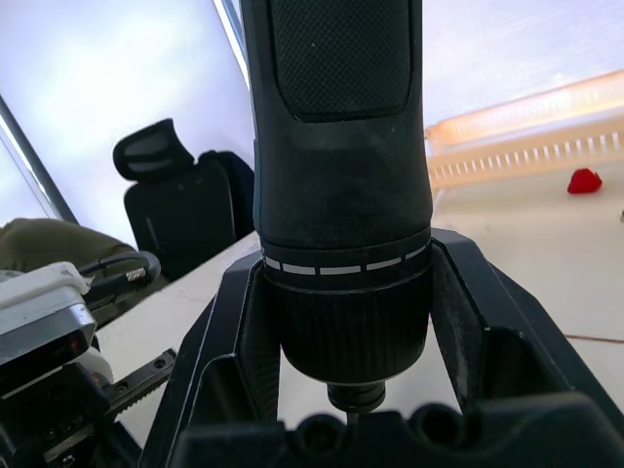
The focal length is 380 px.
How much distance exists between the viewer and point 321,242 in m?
0.072

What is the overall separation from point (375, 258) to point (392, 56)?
0.121 ft

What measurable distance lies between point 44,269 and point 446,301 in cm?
11.8

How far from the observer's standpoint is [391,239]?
0.237 ft

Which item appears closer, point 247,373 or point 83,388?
point 247,373

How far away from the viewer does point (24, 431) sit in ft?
0.427

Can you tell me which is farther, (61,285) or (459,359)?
(61,285)

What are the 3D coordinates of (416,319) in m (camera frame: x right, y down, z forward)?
(0.023, 0.019, 0.082)

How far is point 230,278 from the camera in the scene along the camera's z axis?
81 millimetres

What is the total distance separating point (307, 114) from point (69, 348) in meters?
0.115

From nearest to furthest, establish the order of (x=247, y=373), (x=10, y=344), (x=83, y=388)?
(x=247, y=373)
(x=10, y=344)
(x=83, y=388)

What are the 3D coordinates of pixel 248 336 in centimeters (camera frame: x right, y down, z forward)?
(-1.1, 1.8, 6.6)

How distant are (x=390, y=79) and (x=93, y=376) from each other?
177mm

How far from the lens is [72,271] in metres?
0.121

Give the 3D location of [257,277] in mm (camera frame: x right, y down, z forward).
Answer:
(-12, 10, 81)

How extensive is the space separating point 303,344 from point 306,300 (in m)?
0.012

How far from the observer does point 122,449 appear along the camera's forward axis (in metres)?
0.162

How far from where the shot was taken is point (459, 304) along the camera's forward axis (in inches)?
2.64

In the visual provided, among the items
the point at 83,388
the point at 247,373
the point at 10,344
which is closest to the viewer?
the point at 247,373

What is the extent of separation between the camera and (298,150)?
69 millimetres

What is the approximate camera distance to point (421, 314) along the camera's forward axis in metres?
0.083

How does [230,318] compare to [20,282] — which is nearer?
[230,318]
